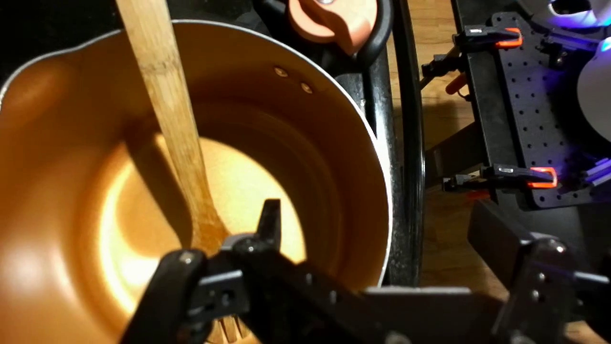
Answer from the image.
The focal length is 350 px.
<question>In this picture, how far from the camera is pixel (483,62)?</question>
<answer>0.523 meters.</answer>
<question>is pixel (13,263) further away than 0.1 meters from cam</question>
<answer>Yes.</answer>
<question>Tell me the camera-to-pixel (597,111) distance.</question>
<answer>0.445 meters.</answer>
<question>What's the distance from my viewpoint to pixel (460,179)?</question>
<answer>0.505 meters.</answer>
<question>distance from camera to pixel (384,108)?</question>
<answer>0.358 meters.</answer>
